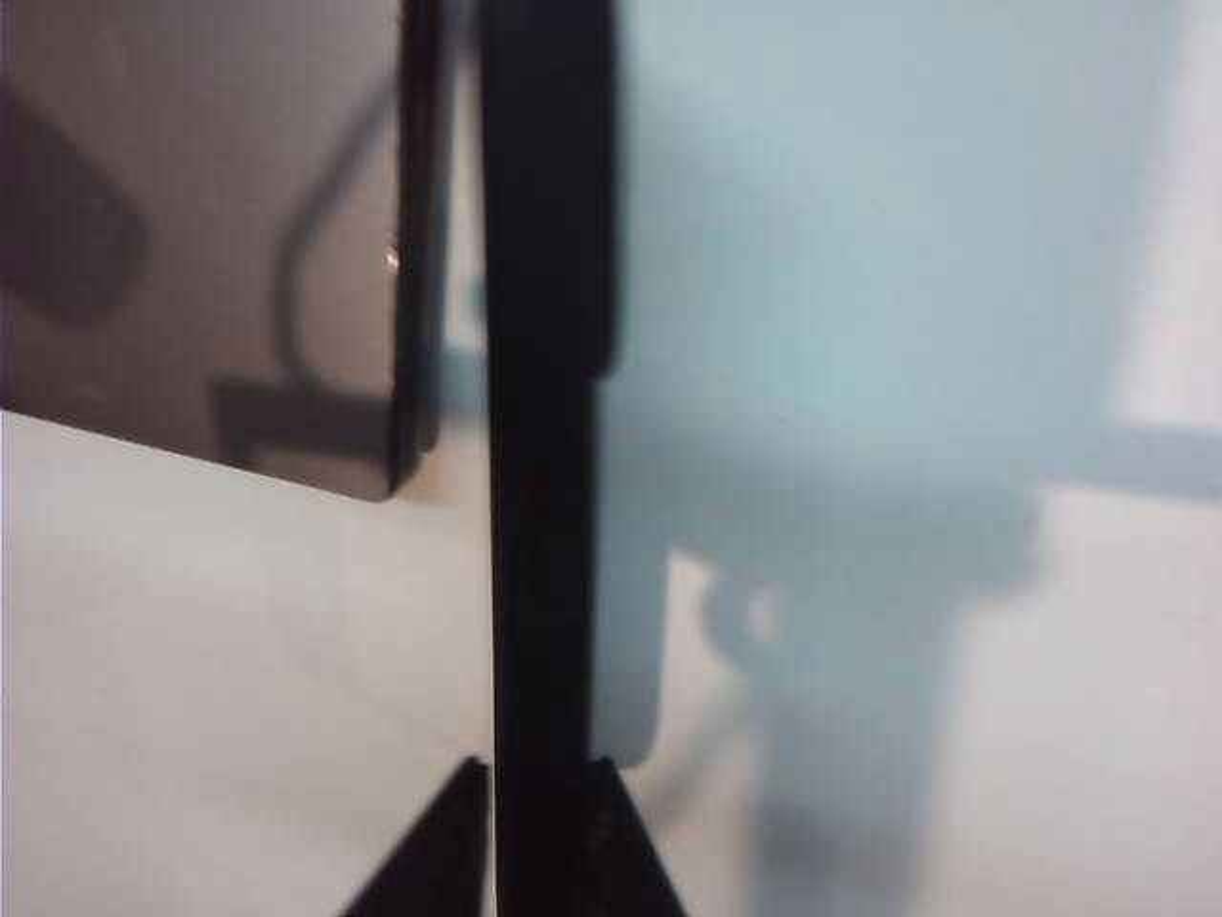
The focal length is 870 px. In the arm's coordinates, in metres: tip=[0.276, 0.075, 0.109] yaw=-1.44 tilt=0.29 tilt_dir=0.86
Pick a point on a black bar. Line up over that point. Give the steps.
Black bar: pixel (545, 383)
Going straight down, the gripper lands at: (660, 520)
Error right in the picture: about -0.022 m
Error up in the picture: about 0.027 m
Picture right, in the arm's axes = (cos(yaw), sin(yaw)) = (cos(-1.44), sin(-1.44)) = (0.130, -0.991)
Picture up, in the arm's axes = (-sin(yaw), cos(yaw)) = (0.991, 0.130)
Move = error right * picture right + error up * picture up = -0.022 * (0.130, -0.991) + 0.027 * (0.991, 0.130) = (0.024, 0.025) m
Goal = tip + move = (0.276, 0.075) + (0.024, 0.025) = (0.300, 0.100) m
Length of the move = sqrt(0.024^2 + 0.025^2) = 0.035 m
Already lined up (within 0.02 m)? 0.035 >= 0.02, so no
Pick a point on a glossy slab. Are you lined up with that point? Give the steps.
Glossy slab: pixel (212, 230)
Going straight down, the gripper lands at: (660, 520)
Error right in the picture: about -0.072 m
Error up in the picture: about 0.054 m
Picture right, in the arm's axes = (cos(yaw), sin(yaw)) = (cos(-1.44), sin(-1.44)) = (0.130, -0.991)
Picture up, in the arm's axes = (-sin(yaw), cos(yaw)) = (0.991, 0.130)
Move = error right * picture right + error up * picture up = -0.072 * (0.130, -0.991) + 0.054 * (0.991, 0.130) = (0.044, 0.078) m
Goal = tip + move = (0.276, 0.075) + (0.044, 0.078) = (0.320, 0.153) m
Length of the move = sqrt(0.044^2 + 0.078^2) = 0.090 m
Lined up (within 0.02 m)? 0.090 >= 0.02, so no
